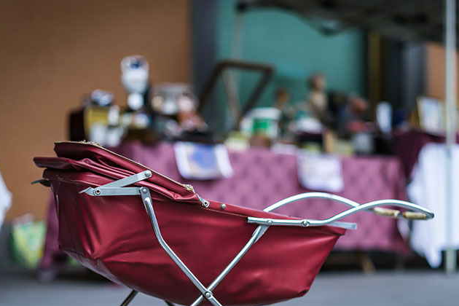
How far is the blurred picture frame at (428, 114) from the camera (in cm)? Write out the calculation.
Endpoints: (430, 97), (430, 132)
Real size ≈ 32.9 cm
Size in pixels = 132 - 97 = 35 px
Focal length ≈ 710 px
Distance from the camera = focal length × real size / size in pixels = 710 × 32.9 / 35 = 667.4 cm
